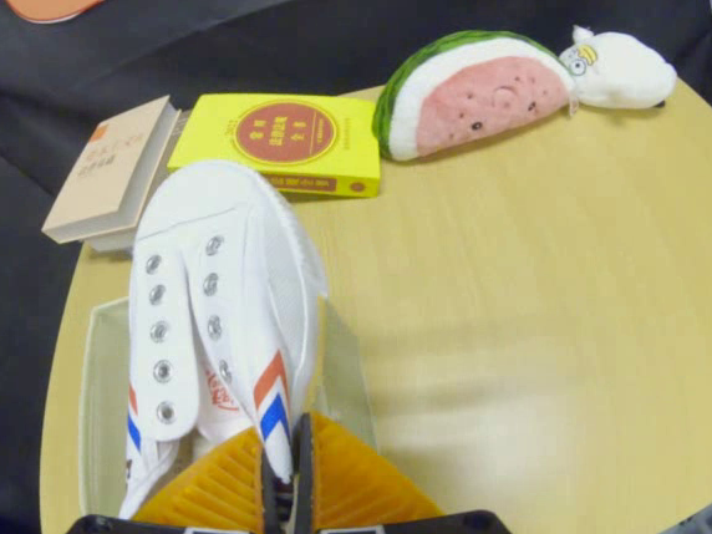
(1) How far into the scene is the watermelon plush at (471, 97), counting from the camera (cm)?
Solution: About 44.1 centimetres
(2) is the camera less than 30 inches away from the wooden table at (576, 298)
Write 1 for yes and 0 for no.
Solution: 1
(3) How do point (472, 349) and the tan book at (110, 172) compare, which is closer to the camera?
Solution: Point (472, 349)
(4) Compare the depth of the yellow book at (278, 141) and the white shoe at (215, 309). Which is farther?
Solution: The yellow book
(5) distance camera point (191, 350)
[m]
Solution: About 0.130 metres
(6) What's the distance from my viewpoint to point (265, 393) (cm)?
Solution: About 12.1 centimetres
